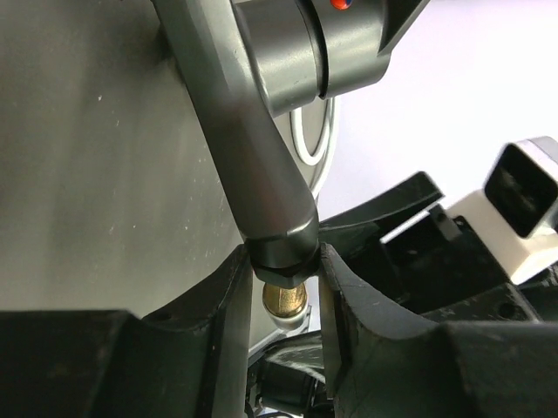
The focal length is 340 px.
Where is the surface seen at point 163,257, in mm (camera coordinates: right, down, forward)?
(-82, 33, 231)

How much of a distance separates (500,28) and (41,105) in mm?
840

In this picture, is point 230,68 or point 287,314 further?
point 287,314

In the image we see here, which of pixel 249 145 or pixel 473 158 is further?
pixel 473 158

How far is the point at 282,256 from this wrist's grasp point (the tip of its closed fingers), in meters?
0.028

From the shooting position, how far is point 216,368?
75mm

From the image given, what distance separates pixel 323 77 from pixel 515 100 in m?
0.697

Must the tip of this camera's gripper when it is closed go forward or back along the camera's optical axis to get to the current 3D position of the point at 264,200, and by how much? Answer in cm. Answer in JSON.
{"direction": "back", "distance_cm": 3.4}

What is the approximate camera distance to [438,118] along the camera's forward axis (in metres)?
0.702

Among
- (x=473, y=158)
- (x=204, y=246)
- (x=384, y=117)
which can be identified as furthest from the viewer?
(x=384, y=117)

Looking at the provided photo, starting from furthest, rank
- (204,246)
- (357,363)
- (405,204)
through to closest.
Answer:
1. (204,246)
2. (405,204)
3. (357,363)

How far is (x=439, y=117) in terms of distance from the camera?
70.2cm

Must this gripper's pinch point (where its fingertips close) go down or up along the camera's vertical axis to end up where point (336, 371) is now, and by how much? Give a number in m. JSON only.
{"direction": "down", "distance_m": 0.026}

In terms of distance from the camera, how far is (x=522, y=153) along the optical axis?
0.175 meters

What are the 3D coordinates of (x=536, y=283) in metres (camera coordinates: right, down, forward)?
(0.162, 0.047, 0.215)

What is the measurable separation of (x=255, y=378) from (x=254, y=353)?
29 mm

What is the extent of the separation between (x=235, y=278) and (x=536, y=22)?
86.4 cm

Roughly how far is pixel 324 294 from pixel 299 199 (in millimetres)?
34

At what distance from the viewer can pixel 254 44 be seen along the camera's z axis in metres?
0.128

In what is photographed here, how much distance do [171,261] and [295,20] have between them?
0.176 m

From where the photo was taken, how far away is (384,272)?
21.4 centimetres

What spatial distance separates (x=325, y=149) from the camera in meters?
0.643

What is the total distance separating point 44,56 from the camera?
0.454 feet

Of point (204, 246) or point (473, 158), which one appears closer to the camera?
point (204, 246)

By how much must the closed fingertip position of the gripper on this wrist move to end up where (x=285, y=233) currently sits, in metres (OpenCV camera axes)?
(0.000, -0.011, -0.035)

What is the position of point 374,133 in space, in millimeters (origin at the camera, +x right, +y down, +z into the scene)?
(197, -164, 736)

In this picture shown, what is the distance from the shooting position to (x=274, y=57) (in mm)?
131
